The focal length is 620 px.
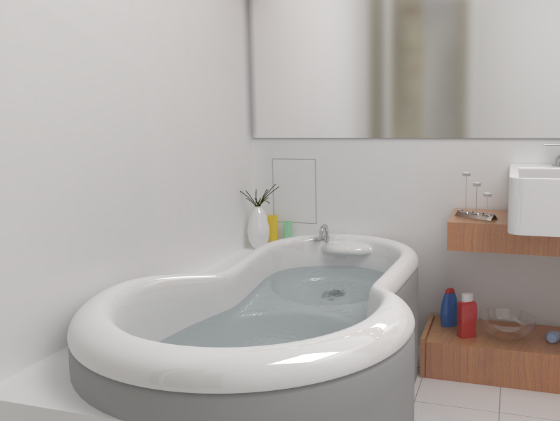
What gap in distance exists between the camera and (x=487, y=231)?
2543 mm

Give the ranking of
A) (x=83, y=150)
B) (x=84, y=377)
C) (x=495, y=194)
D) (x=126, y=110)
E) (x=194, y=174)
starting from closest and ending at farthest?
(x=84, y=377) → (x=83, y=150) → (x=126, y=110) → (x=194, y=174) → (x=495, y=194)

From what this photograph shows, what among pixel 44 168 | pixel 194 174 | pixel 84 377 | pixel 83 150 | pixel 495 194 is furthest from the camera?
pixel 495 194

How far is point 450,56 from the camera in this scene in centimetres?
281

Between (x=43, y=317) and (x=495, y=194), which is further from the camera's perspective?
(x=495, y=194)

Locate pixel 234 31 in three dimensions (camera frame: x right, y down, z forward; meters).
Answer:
(-0.22, -0.86, 2.98)

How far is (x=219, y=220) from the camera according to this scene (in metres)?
2.90

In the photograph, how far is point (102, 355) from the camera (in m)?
1.51

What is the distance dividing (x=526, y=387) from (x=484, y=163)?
1004mm

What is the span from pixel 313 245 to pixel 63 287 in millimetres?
1389

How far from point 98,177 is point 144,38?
1.87ft

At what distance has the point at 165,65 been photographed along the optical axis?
2.41m

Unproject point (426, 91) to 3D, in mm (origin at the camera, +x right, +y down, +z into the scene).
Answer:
(690, -555, 2871)

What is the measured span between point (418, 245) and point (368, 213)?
0.96 feet

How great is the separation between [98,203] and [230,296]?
2.11 feet

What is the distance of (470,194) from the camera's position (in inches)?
114

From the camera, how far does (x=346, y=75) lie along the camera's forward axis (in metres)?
2.99

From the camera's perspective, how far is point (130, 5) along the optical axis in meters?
2.18

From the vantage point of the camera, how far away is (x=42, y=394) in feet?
5.34

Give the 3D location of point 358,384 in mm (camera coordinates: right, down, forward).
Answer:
(188, 415, 1481)

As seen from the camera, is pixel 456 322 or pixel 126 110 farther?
pixel 456 322

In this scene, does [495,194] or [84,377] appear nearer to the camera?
[84,377]

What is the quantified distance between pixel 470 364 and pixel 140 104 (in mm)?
1740
